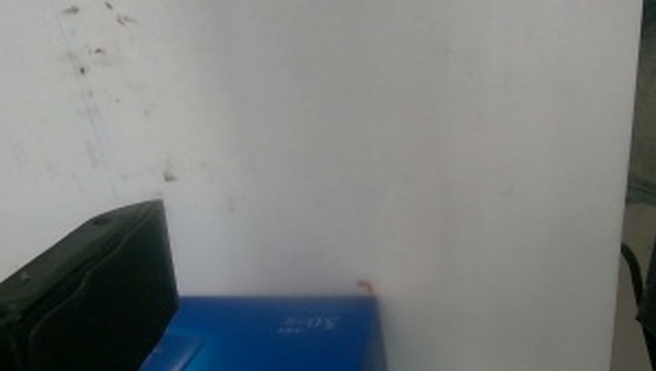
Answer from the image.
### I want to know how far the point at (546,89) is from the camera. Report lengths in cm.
23.4cm.

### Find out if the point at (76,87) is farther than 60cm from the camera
Nope.

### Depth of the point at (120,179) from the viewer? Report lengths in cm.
30.6cm.

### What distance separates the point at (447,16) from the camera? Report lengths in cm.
23.3cm.

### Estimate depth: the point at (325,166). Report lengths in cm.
27.3cm.

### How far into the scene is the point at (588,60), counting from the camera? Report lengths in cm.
22.5cm.

